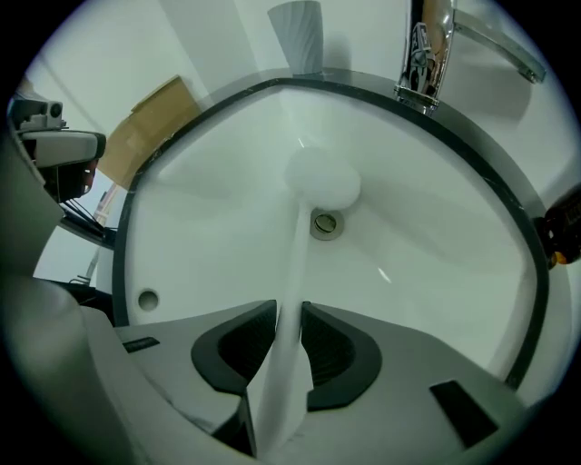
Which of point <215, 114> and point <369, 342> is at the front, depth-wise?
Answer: Point <369, 342>
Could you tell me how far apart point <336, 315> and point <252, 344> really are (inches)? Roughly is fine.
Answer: 2 inches
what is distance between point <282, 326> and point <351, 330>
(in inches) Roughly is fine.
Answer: 2 inches
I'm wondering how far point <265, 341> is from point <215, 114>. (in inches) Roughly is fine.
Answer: 14 inches
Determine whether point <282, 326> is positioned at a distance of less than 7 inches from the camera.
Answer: Yes
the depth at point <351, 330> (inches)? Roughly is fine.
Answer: 2 inches
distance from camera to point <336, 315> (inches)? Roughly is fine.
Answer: 3 inches
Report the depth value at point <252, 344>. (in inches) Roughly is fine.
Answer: 3 inches
